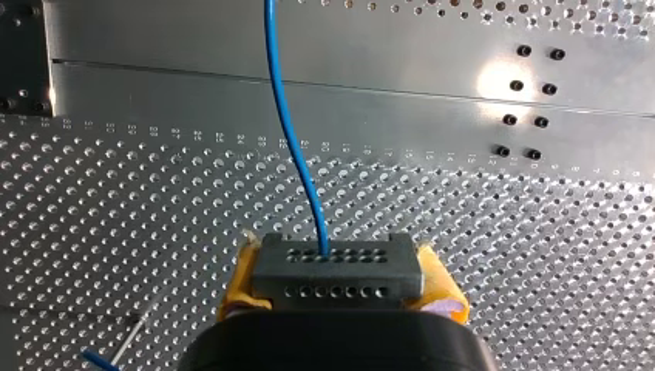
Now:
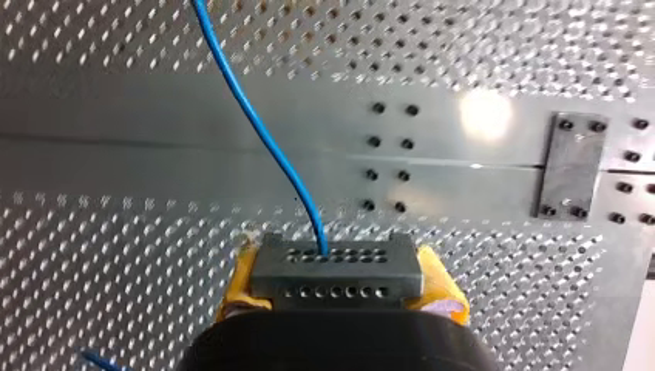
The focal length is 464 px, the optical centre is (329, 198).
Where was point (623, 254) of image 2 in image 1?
out of view
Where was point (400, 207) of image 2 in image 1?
[534, 155]
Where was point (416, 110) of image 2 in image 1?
[562, 54]
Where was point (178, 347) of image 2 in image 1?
hidden
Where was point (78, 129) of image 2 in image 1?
[221, 63]
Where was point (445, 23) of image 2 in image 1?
out of view
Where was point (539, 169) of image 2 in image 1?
out of view
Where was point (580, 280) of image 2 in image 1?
out of view
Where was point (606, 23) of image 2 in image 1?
out of view
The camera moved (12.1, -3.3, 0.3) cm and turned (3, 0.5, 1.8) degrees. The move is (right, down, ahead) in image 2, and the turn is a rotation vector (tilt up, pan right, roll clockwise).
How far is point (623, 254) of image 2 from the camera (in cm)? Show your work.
Same point in image 1: out of view, so can't triangulate
Depth ≈ 46.0 cm
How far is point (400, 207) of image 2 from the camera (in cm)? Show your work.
Same point in image 1: (534, 155)
Lens distortion: small
Without the rotation = (534, 155) rotated by (-3, -0.5, -1.8) degrees = (527, 173)
Shift in x = 527 - 400 = 127 px
Pixels from centre = 527 - 329 = 198 px
Depth = (focal length * move right - pixels from centre * move ahead) / shift = (464 * 12.1 - 198 * 0.3) / 127 = (5614.4 - 59.4) / 127 = 5555 / 127 = 43.7 cm
